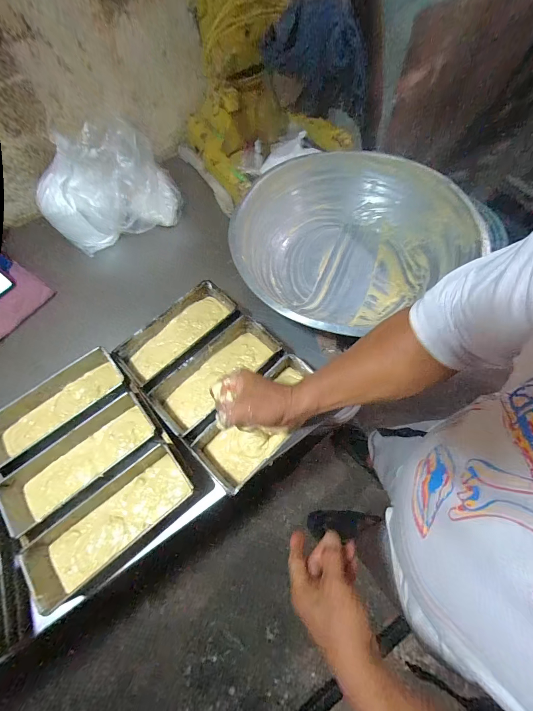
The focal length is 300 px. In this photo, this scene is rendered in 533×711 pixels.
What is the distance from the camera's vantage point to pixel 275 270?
68.7 cm

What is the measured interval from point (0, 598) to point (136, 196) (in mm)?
779

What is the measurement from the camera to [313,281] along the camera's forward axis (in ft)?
2.325

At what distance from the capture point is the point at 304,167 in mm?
715

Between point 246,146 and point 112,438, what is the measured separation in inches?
30.63

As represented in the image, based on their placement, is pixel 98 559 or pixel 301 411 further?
pixel 98 559

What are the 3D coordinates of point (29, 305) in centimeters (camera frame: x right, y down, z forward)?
(-53.0, -11.1, 68.1)

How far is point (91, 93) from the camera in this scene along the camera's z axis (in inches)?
29.33

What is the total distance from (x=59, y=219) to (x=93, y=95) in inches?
12.94

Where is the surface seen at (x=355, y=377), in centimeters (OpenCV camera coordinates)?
(11.2, 2.7, 38.3)

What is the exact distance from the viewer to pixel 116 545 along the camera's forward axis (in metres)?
0.460

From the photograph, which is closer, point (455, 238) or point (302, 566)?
point (302, 566)

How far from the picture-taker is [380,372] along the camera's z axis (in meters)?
0.379

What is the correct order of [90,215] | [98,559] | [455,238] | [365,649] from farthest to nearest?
[90,215] > [455,238] > [98,559] > [365,649]

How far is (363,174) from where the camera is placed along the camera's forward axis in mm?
725

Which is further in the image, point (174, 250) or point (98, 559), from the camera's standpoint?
point (174, 250)

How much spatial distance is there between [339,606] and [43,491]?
48.0cm

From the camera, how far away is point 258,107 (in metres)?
0.832

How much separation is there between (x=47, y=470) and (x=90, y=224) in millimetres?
551

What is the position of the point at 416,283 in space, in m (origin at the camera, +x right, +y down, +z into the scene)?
(0.327, -0.157, 0.664)

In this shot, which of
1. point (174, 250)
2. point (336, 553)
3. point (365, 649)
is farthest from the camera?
point (174, 250)

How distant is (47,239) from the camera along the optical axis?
2.414 ft

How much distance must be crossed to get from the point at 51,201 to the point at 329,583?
35.11 inches
